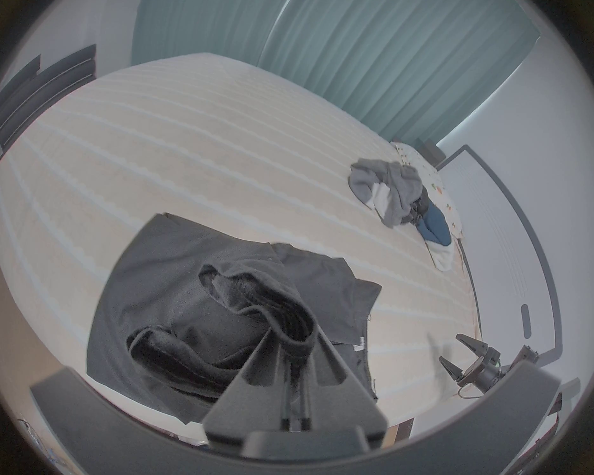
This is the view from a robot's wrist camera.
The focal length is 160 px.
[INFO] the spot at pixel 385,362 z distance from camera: 22.6cm
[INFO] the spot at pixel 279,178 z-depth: 30.8cm
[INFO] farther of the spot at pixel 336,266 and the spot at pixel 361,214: The spot at pixel 361,214
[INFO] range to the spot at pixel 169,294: 13.0cm
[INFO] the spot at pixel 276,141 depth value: 36.6cm
